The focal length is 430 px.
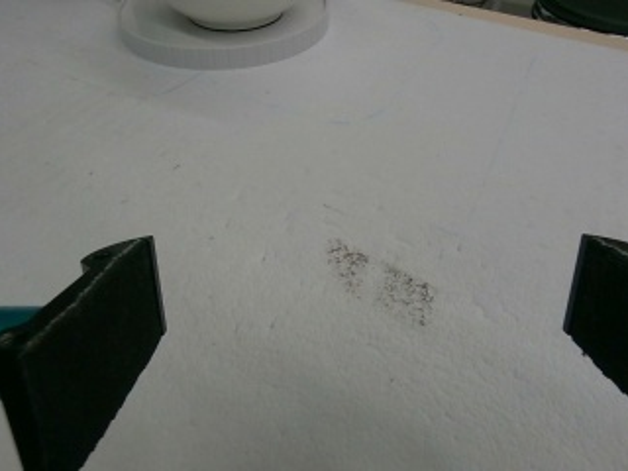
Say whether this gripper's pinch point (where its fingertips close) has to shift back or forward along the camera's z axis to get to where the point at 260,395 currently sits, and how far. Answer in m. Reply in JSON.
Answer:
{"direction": "forward", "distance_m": 0.034}

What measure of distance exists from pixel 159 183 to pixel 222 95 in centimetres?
8.8

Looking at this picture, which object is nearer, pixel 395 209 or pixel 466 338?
pixel 466 338

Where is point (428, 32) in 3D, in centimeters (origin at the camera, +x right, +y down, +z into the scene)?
(9.3, -16.5, 34.3)

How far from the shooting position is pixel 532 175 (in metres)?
0.223

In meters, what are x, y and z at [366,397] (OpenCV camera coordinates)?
(0.018, 0.055, 0.145)

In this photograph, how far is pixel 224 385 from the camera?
0.148m

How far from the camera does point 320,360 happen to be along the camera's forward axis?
0.155 m

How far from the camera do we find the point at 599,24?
0.849m

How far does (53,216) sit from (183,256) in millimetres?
71

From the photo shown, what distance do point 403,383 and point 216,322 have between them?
73 millimetres

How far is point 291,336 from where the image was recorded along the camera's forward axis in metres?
0.161

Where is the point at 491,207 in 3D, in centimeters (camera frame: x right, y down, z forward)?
(8.7, -1.4, 20.8)

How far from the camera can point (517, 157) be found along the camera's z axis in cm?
23.3

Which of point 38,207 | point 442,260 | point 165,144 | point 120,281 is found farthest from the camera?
point 165,144

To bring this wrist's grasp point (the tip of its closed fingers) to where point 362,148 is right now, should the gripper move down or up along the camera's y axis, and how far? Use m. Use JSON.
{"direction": "up", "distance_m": 0.055}

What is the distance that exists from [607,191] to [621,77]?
136mm

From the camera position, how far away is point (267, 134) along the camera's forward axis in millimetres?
247

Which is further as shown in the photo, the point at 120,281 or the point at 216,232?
the point at 216,232

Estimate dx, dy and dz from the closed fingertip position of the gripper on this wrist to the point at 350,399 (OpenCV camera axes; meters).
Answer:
(0.003, 0.049, 0.033)

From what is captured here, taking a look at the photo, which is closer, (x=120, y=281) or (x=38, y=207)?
(x=120, y=281)

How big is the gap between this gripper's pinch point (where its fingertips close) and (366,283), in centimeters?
6.7

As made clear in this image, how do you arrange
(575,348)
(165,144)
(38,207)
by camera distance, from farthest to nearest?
(165,144)
(38,207)
(575,348)

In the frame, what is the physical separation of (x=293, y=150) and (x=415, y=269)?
99 millimetres

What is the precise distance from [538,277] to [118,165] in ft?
0.697

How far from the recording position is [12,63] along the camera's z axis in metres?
0.303

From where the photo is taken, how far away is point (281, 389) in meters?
0.147
